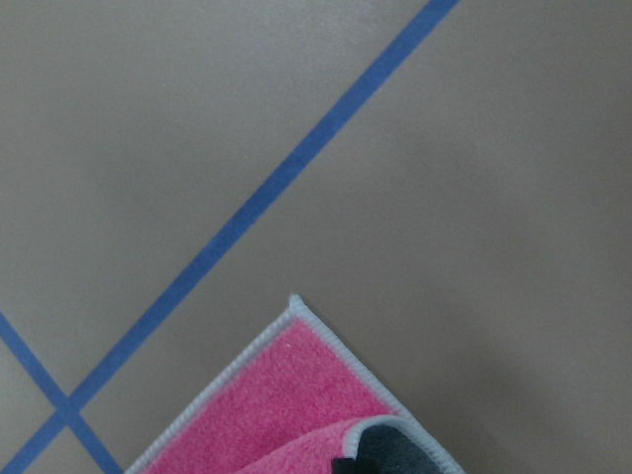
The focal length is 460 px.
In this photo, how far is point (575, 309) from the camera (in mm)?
192

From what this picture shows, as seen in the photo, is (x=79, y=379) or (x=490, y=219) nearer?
(x=490, y=219)

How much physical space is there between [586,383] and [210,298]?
0.173 meters

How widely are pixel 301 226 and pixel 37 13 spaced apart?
196mm

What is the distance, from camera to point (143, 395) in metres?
0.238

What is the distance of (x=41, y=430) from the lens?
0.252 metres

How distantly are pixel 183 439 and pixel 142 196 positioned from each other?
12.6 cm

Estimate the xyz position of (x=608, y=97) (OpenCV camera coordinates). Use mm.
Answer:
(121, -58, 189)

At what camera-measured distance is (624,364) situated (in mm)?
187

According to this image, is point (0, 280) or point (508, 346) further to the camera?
point (0, 280)

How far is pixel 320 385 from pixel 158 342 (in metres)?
0.087

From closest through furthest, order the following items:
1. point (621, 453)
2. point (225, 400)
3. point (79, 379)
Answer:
point (621, 453) → point (225, 400) → point (79, 379)

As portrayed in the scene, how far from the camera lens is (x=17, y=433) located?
25.7cm

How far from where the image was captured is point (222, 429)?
0.227 m

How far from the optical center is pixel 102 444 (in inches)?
9.56

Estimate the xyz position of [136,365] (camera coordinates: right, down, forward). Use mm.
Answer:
(-94, 67, 239)

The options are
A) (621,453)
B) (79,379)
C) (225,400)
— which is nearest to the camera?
(621,453)

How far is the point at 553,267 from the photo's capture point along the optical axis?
0.636 ft

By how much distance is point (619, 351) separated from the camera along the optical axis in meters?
0.188

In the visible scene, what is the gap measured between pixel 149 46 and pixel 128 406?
18.9cm

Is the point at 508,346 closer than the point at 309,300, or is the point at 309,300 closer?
the point at 508,346

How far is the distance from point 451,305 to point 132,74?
19.9cm

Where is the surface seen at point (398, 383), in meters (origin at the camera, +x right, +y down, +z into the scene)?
(0.038, 0.066, 0.208)
